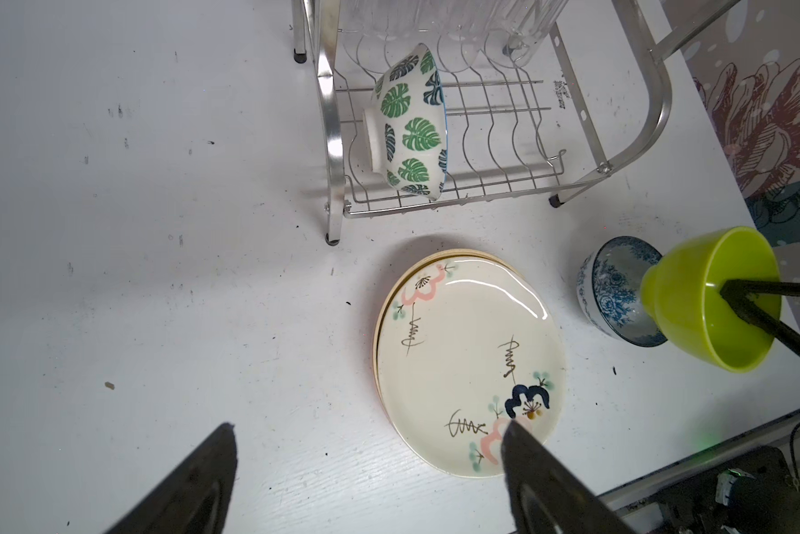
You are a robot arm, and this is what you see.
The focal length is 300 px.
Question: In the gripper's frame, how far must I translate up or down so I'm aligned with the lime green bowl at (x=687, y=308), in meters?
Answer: Down by 0.053 m.

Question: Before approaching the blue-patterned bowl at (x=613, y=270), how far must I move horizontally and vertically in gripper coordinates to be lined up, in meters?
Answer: Right by 0.321 m, down by 0.096 m.

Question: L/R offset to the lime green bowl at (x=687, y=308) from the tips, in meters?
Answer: Right by 0.263 m.

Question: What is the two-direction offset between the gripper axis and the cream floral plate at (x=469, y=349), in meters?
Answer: Right by 0.112 m, down by 0.134 m.

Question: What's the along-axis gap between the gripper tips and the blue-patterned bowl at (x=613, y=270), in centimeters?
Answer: Roughly 27.9 cm.

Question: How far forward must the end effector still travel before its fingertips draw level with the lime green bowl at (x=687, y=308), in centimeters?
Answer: Roughly 13.9 cm.

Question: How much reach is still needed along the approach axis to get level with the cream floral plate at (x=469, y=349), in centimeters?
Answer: Roughly 18.7 cm.

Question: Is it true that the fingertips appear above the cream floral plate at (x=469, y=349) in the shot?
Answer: No.

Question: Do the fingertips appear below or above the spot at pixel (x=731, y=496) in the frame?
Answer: Above.

